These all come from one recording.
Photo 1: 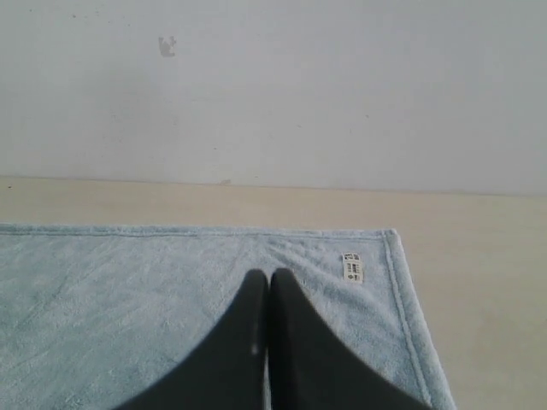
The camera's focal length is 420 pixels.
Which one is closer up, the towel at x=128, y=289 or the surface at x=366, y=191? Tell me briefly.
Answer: The towel at x=128, y=289.
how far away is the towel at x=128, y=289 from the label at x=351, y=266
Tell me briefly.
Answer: I'd say 25.3 cm.
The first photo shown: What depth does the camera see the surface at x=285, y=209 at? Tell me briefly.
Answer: 63.9 cm from the camera.
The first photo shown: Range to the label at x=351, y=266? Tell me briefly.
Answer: Somewhere near 49.1 cm.
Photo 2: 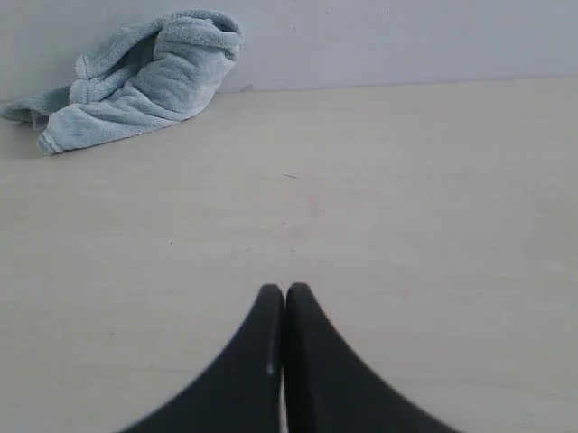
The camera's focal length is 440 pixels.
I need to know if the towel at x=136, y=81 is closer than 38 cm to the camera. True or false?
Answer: False.
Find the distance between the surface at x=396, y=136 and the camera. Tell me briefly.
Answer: 52.3 cm, roughly.
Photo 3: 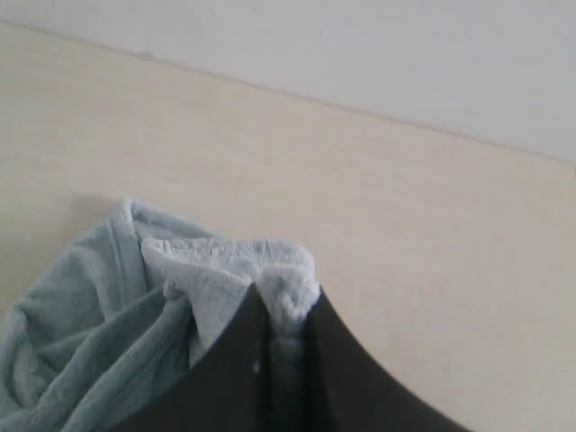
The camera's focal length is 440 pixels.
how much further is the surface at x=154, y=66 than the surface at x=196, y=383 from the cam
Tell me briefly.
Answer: 53.0 cm, approximately.
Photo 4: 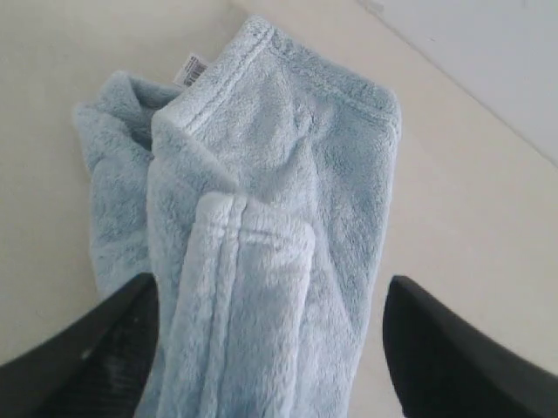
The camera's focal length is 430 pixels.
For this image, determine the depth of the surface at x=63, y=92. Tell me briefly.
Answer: I'd estimate 28.8 cm.
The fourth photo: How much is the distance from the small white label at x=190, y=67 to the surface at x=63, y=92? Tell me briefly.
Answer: I get 8.8 cm.
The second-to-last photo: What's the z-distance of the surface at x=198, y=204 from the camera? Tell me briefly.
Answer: I'd estimate 49.4 cm.
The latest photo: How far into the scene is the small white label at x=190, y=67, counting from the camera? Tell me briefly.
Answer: About 31.9 cm.
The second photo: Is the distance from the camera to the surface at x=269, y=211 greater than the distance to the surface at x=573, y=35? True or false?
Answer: False.
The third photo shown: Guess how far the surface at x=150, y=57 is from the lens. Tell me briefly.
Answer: The camera is 58.8 cm from the surface at x=150, y=57.
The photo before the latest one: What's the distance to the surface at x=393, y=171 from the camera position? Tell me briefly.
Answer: It's 56.6 cm away.
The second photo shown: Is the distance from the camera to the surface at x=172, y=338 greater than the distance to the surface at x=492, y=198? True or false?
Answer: False.
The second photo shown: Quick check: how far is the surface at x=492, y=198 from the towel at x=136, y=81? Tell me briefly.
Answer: My estimate is 48.8 cm.
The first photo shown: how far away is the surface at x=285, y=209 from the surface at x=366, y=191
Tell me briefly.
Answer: I get 14.4 cm.
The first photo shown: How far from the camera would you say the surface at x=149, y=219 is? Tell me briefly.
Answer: 62.6 cm or so.
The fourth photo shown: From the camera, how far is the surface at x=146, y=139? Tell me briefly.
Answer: Looks like 29.1 cm.
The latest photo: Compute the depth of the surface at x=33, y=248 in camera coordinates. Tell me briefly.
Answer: Roughly 25.4 cm from the viewpoint.
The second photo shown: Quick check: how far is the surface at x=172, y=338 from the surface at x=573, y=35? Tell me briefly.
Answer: ~59.4 cm
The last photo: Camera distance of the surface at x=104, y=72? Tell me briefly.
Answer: The camera is 30.0 cm from the surface at x=104, y=72.
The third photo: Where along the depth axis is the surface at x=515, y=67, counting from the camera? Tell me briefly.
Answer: I'd estimate 50.0 cm.
